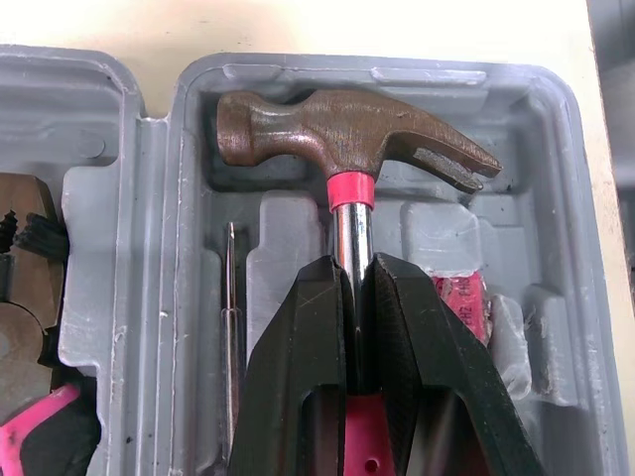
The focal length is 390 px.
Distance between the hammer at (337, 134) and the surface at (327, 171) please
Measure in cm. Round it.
1 centimeter.
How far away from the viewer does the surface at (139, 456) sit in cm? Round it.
9 centimeters.
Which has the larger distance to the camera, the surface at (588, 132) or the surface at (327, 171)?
The surface at (588, 132).
